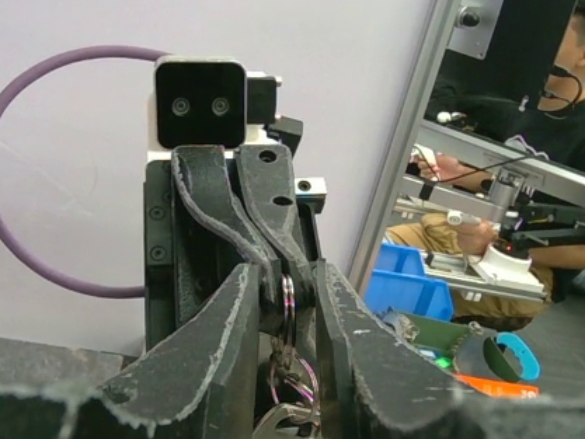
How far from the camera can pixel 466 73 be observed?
3.202 ft

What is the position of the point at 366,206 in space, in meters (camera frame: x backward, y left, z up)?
(-0.906, -0.111, 0.019)

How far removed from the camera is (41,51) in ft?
2.523

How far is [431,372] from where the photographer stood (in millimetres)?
83

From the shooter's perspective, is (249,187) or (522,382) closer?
(249,187)

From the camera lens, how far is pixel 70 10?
0.756 m

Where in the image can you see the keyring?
(288,303)

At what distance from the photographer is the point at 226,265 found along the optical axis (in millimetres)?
215

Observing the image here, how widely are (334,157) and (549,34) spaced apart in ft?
1.215

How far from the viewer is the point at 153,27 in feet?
2.547

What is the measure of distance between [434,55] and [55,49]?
19.63 inches

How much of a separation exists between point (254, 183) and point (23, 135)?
2.195ft

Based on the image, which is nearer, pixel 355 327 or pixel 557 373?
pixel 355 327

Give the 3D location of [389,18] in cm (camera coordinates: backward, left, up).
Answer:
(-81.1, -13.1, 27.2)

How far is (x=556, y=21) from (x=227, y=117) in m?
0.765

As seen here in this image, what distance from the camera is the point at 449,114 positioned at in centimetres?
101.3

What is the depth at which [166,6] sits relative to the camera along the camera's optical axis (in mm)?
769
